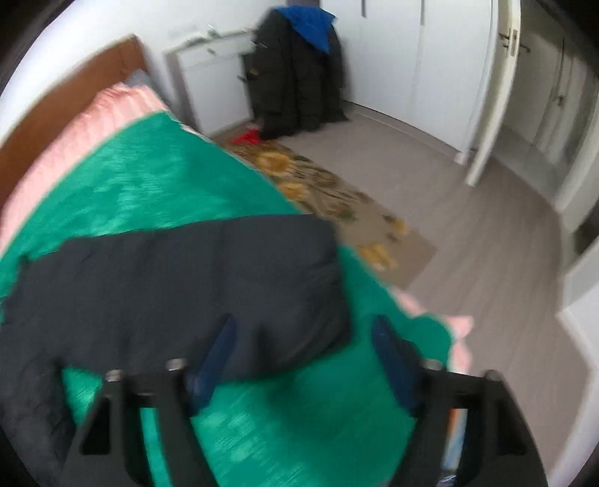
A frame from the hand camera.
far object the patterned rug at (337, 187) vs the bedspread at (300, 431) - the patterned rug
depth offset pixel (281, 86) relative to pixel (176, 180) - 29.1 inches
viewer distance to pixel (183, 102) - 43.9 inches
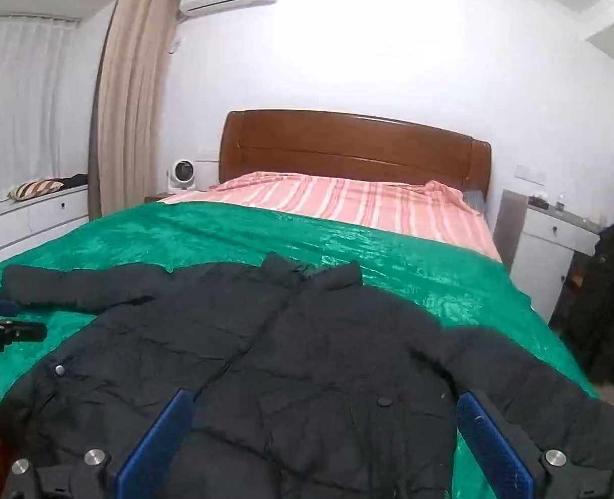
far object pixel (134, 142) vs the pink striped sheet at (334, 199) - pixel (134, 142)
viewer distance to the wooden headboard at (355, 147) - 72.6 inches
